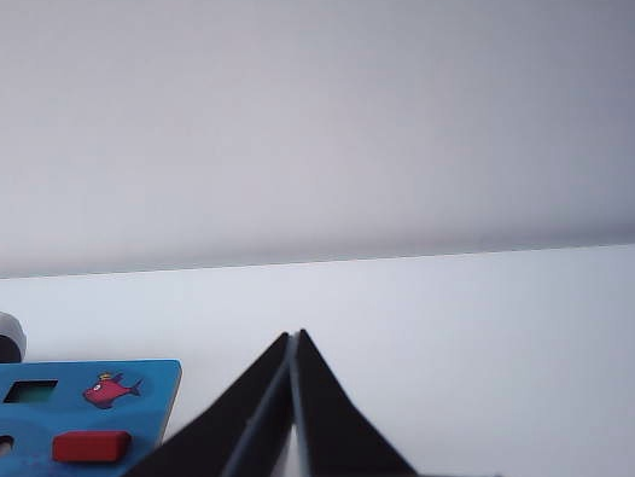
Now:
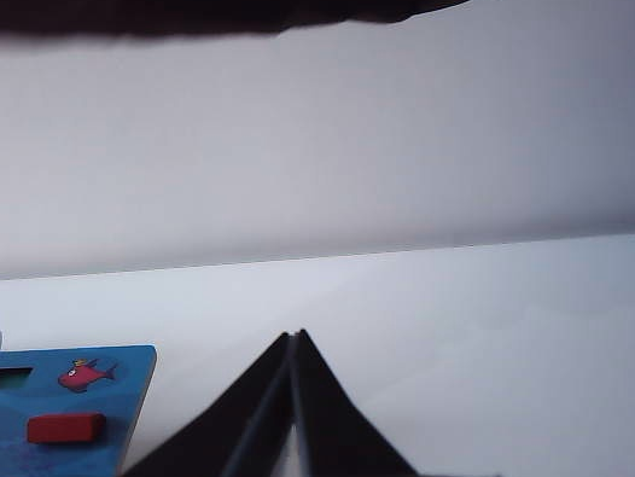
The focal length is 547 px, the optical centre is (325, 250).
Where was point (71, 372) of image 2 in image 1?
[97, 387]
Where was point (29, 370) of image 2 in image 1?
[55, 382]
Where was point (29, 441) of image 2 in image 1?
[55, 459]
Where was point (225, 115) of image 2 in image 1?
[249, 115]
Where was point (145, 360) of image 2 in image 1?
[170, 376]
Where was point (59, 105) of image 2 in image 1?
[84, 104]
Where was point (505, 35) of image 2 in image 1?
[540, 35]
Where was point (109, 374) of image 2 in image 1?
[134, 390]
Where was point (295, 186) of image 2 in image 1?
[319, 188]
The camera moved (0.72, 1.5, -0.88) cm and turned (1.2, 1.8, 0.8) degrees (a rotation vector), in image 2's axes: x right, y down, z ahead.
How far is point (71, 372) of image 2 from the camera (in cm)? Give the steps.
In image 1: (97, 387)
Lens distortion: small
With the camera's turn undone = (97, 387) rotated by (-1.2, -1.8, -0.8) degrees = (77, 405)
Shift in y = 405 - 372 = 33 px
Pixels from centre = 405 - 250 = 155 px
Depth = (focal length * move down - pixels from centre * move ahead) / shift = (547 * 1.5 - 155 * (-0.88)) / 33 = (820.5 - (-136.4)) / 33 = 956.9 / 33 = 29.0 cm
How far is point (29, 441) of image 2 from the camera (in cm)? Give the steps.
In image 1: (55, 459)
Lens distortion: small
With the camera's turn undone = (55, 459) rotated by (-1.2, -1.8, -0.8) degrees = (34, 480)
Shift in y = 480 - 441 = 39 px
Pixels from centre = 480 - 250 = 230 px
Depth = (focal length * move down - pixels from centre * move ahead) / shift = (547 * 1.5 - 230 * (-0.88)) / 39 = (820.5 - (-202.4)) / 39 = 1022.9 / 39 = 26.2 cm
